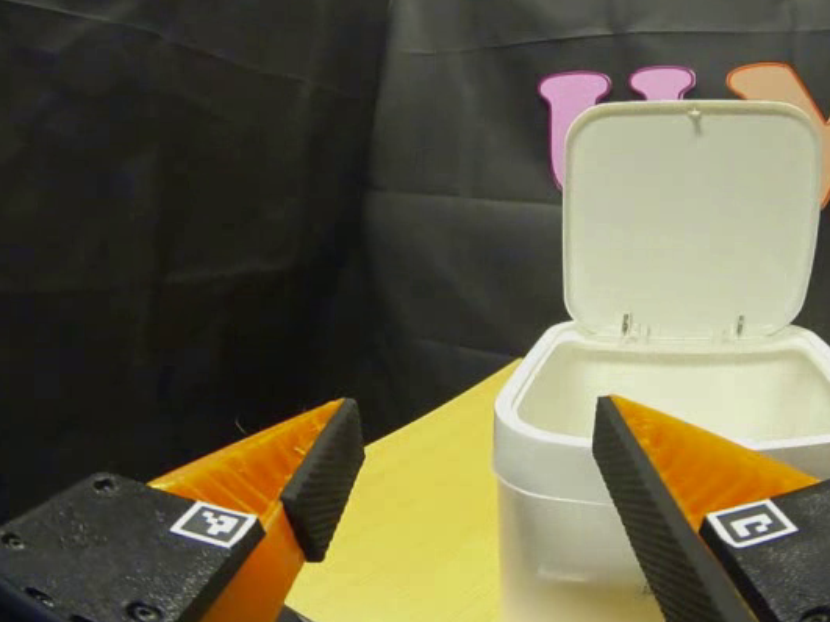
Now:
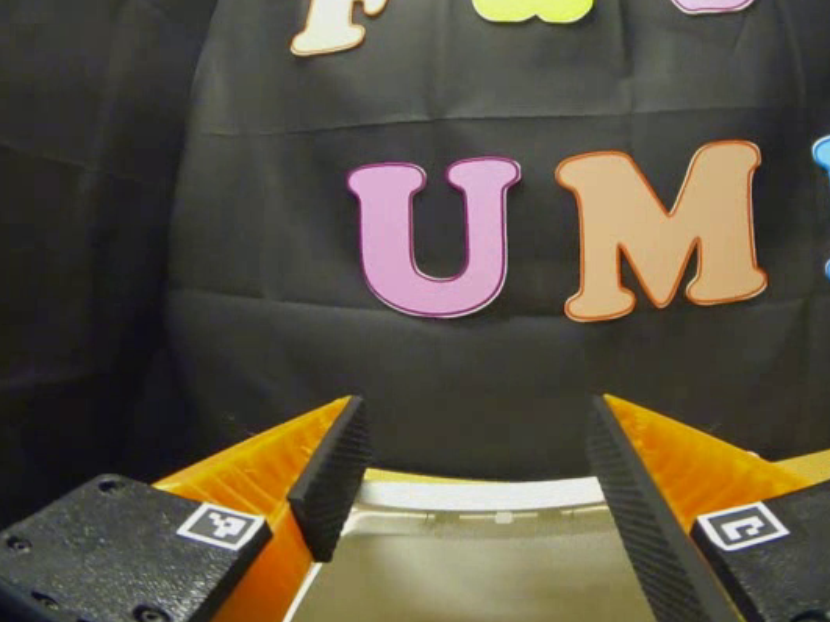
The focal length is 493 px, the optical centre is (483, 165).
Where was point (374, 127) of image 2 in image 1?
[562, 41]
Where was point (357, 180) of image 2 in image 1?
[547, 88]
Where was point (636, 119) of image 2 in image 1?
[797, 36]
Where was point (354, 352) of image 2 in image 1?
[539, 245]
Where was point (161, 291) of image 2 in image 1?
[363, 193]
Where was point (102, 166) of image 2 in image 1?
[315, 81]
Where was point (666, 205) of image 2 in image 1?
[824, 114]
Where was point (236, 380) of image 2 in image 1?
[427, 272]
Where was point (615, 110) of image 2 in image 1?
[777, 28]
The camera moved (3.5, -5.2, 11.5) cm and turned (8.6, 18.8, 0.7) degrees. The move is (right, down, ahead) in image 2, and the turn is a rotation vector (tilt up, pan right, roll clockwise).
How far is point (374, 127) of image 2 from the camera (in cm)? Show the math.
In image 1: (562, 41)
Lens distortion: too large to triangulate
Depth by eye ≈ 86.1 cm
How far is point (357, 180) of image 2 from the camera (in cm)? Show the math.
In image 1: (547, 88)
Lens distortion: too large to triangulate
Depth by eye ≈ 84.2 cm
